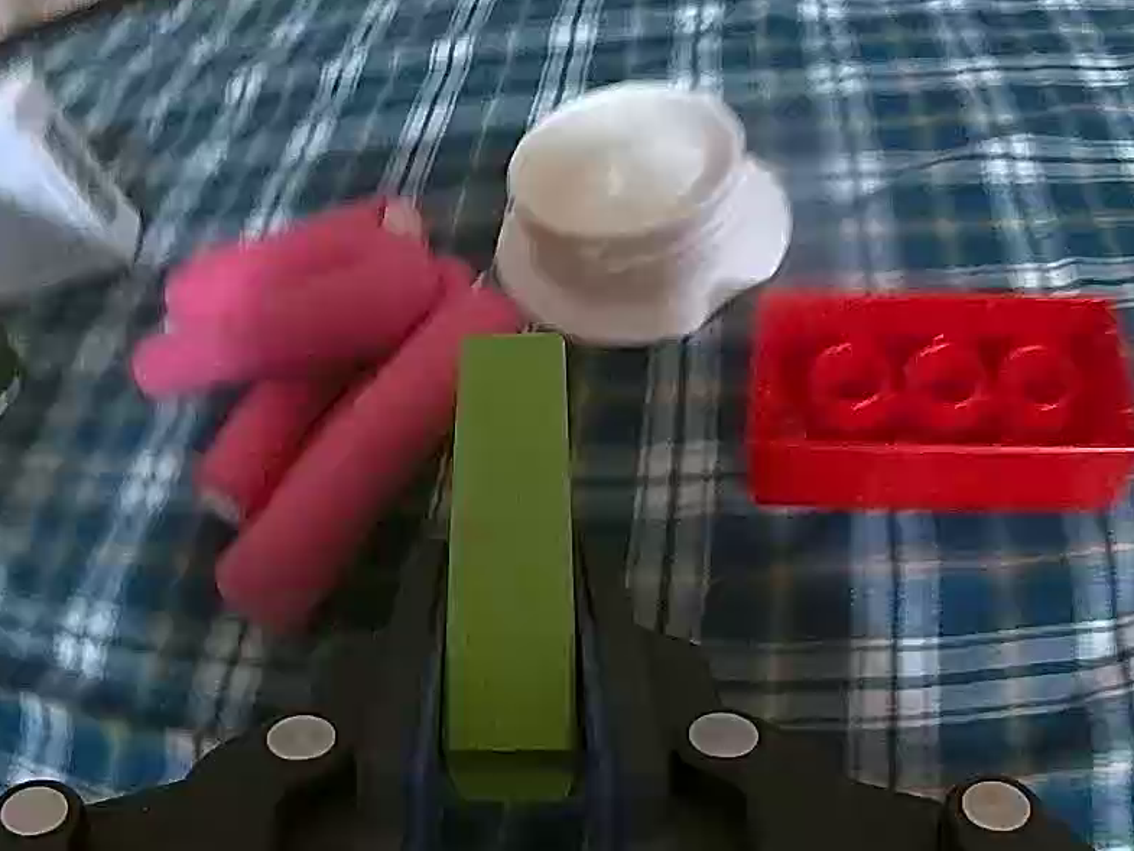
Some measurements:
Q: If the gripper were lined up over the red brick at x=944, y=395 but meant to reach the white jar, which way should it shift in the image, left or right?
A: Left.
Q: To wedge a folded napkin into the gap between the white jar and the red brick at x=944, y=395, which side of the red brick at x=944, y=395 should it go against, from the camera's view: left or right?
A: Left.
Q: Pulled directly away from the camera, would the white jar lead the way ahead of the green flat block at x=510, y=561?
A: Yes.
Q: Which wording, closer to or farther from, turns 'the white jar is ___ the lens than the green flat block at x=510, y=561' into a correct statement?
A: Farther from.
